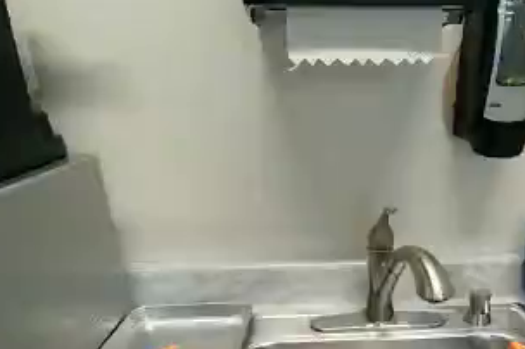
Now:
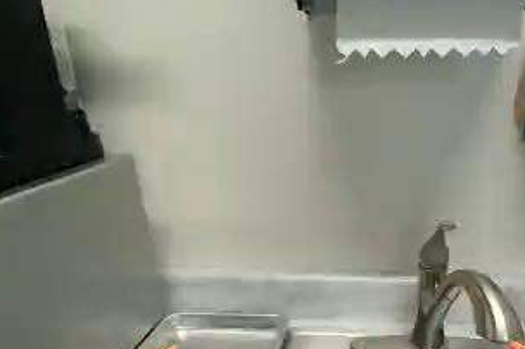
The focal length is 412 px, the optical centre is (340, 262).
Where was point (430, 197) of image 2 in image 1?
[375, 188]
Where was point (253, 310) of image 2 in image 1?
[217, 298]
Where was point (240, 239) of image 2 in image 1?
[202, 233]
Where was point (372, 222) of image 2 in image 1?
[324, 212]
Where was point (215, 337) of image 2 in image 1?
[184, 325]
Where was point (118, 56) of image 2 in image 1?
[76, 61]
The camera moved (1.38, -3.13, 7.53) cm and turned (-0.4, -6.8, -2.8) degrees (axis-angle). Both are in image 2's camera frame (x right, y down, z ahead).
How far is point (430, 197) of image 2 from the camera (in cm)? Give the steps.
Same point in image 1: (375, 188)
Lens distortion: small
Corrected for the turn = (375, 188) rotated by (0.4, 6.8, 2.8) degrees = (429, 187)
Shift in y = 187 − 197 = -10 px
Pixels from centre = 187 − 262 = -75 px
Depth = (focal length × move down − pixels from centre × move ahead) ÷ shift = (412 × (-3.13) − (-75) × 7.53) ÷ (-10) = (-1289.56 − (-564.75)) ÷ (-10) = -724.81 ÷ (-10) = 72.5 cm
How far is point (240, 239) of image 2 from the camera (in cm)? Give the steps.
Same point in image 1: (202, 233)
Lens distortion: small
Corrected for the turn = (202, 233) rotated by (0.4, 6.8, 2.8) degrees = (256, 226)
Shift in x = 256 − 240 = 16 px
Pixels from centre = 256 − 340 = -84 px
Depth = (focal length × move right − pixels from centre × move ahead) ÷ shift = (412 × 1.38 − (-84) × 7.53) ÷ 16 = (568.56 − (-632.52)) ÷ 16 = 1201.08 ÷ 16 = 75.1 cm
